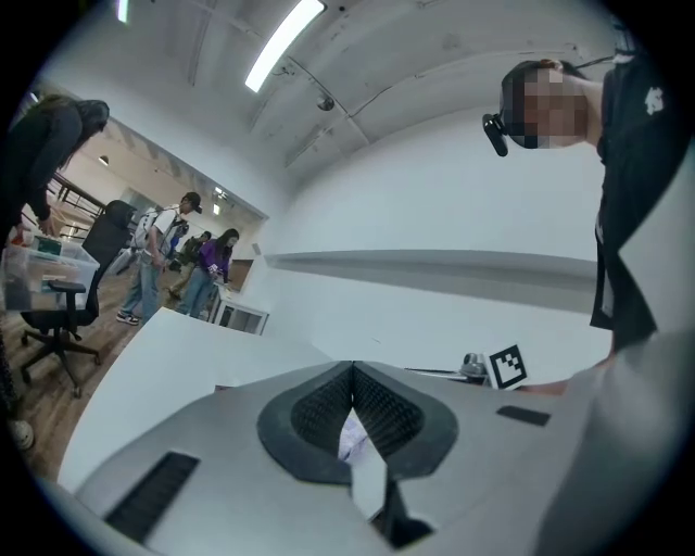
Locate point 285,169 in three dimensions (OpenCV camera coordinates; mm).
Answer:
(-1221, -2066, 2681)

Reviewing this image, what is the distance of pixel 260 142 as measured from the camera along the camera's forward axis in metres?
2.275

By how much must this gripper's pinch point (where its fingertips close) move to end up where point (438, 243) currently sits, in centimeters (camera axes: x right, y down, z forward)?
(42.1, -21.7, 61.2)

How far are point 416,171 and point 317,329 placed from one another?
1429 millimetres

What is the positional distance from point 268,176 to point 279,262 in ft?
5.512

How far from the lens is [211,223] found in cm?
519.2

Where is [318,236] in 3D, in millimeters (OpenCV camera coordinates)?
(-286, -393, 1503)

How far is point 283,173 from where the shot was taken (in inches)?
105.60

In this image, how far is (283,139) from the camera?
7.342 feet

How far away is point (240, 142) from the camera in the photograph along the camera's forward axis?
205.7cm

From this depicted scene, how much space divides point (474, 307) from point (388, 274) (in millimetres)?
535

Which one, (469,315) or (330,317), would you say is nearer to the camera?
(469,315)

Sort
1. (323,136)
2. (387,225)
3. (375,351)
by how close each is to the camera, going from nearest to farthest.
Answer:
1. (375,351)
2. (387,225)
3. (323,136)

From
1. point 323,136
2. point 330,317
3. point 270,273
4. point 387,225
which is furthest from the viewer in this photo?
point 270,273

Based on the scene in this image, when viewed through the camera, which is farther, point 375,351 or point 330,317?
point 330,317

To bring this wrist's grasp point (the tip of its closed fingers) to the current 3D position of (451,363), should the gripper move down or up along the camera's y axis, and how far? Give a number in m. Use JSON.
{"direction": "down", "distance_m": 0.336}

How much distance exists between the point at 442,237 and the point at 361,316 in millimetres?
671

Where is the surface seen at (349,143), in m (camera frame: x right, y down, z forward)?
(0.002, -1.820, 1.855)

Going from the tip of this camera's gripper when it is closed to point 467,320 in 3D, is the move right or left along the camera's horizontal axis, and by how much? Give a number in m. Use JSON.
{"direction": "right", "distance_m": 0.539}

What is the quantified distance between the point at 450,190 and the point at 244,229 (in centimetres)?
705.0

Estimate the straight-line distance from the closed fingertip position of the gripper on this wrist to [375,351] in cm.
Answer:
87.3

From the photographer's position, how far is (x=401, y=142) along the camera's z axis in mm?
1330

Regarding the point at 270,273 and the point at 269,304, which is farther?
the point at 270,273

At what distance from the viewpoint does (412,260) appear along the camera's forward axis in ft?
2.999

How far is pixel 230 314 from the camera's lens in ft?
8.305

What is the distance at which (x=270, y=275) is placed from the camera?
7.697 feet

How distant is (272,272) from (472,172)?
8.429 feet
